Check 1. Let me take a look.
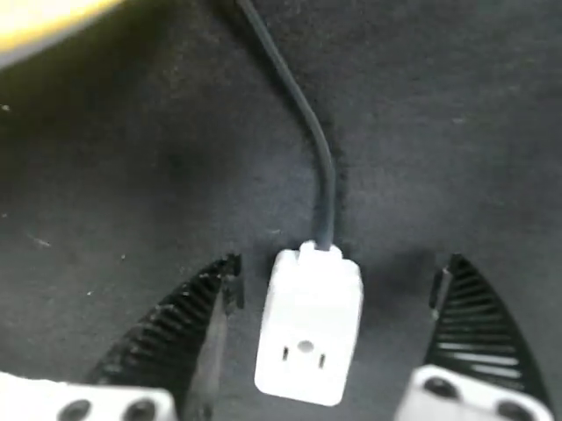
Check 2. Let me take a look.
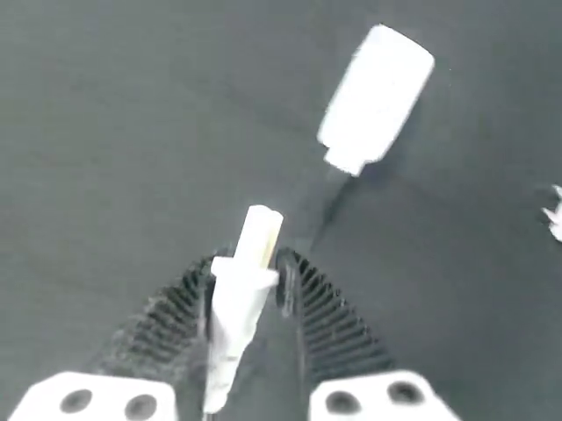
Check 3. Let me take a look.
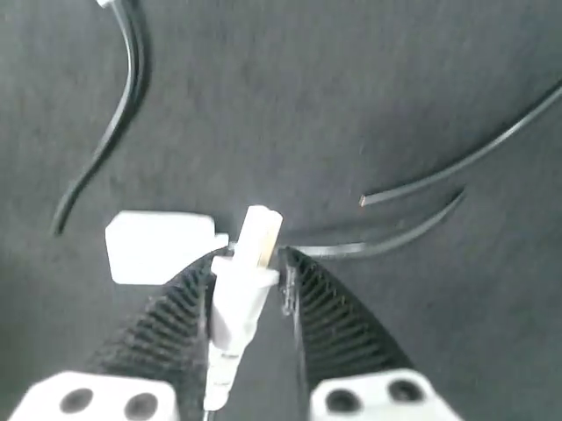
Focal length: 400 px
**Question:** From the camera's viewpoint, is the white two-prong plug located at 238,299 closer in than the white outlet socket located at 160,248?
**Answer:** yes

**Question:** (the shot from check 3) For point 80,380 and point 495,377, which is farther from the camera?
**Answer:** point 495,377

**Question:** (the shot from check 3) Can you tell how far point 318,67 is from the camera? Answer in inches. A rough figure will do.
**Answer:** around 7 inches

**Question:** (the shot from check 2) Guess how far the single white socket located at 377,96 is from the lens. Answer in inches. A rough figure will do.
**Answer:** around 7 inches

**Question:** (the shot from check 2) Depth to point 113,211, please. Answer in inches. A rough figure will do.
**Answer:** around 7 inches

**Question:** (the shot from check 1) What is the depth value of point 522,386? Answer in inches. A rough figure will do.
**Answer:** around 3 inches

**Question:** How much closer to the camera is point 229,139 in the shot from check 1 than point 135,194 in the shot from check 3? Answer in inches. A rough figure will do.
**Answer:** 3 inches

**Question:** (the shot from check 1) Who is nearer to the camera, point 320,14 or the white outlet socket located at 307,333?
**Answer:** point 320,14

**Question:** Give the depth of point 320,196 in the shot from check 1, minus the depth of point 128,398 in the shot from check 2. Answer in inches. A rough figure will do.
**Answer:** 2 inches

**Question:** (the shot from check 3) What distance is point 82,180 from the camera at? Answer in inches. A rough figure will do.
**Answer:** around 8 inches

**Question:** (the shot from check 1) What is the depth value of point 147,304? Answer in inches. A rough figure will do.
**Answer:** around 6 inches

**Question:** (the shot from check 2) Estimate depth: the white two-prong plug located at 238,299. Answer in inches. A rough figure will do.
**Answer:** around 4 inches

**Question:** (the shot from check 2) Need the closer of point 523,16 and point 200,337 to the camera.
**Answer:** point 200,337

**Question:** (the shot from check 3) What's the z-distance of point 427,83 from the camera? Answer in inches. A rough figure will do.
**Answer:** around 7 inches

